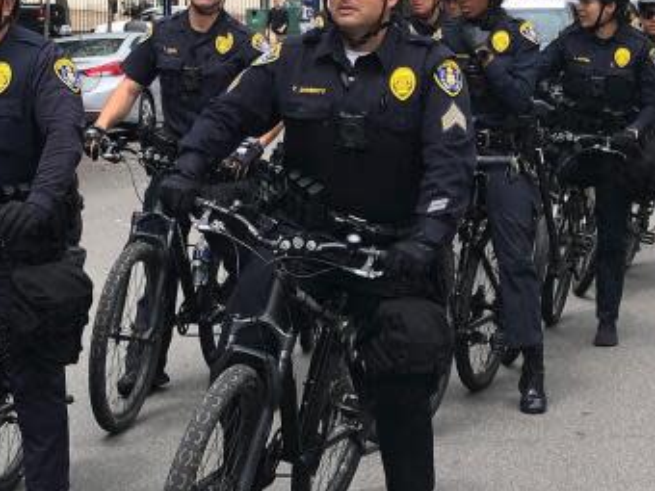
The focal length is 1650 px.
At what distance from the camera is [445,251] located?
489 cm

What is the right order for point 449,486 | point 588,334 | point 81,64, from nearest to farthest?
point 449,486 → point 588,334 → point 81,64

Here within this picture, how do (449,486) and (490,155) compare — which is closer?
(449,486)

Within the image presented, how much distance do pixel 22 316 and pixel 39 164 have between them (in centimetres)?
46

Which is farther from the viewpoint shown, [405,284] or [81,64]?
[81,64]

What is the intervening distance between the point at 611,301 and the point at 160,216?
117 inches

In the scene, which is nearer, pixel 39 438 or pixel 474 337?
pixel 39 438

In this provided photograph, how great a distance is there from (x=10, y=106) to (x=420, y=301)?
1.40 m

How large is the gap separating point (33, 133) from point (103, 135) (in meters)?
1.89

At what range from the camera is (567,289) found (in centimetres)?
957

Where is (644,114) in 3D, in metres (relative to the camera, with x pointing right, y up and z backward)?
(1.62, 0.67, -8.54)

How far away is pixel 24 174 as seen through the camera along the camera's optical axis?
509cm

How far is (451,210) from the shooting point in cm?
469

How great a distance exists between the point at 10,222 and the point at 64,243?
489 millimetres

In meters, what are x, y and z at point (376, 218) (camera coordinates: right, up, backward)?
(0.15, 0.08, -4.93)

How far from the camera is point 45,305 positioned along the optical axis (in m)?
4.83

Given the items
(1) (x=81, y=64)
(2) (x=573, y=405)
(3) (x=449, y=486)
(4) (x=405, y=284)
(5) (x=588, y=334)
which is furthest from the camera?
(1) (x=81, y=64)

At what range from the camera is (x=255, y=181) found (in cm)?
561

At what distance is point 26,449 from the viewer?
202 inches

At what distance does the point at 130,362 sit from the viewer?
6.95m

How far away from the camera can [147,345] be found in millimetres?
6982

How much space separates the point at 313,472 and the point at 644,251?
7.47m

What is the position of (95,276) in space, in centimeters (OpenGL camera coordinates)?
(-152, -20, -1072)
